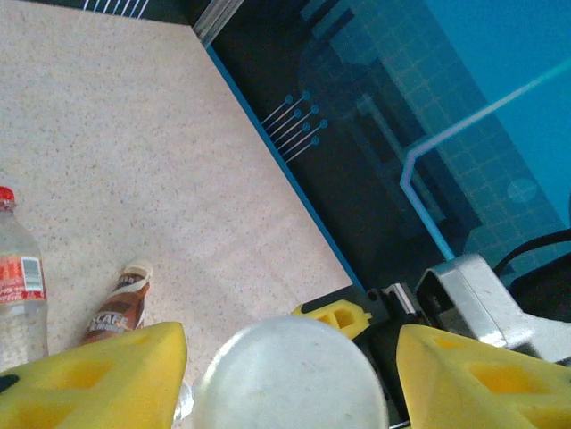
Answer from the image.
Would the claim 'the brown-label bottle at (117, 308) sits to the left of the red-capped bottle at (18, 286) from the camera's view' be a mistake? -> yes
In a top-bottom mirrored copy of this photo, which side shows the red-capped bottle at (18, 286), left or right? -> left
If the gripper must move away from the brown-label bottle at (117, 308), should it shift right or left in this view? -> right
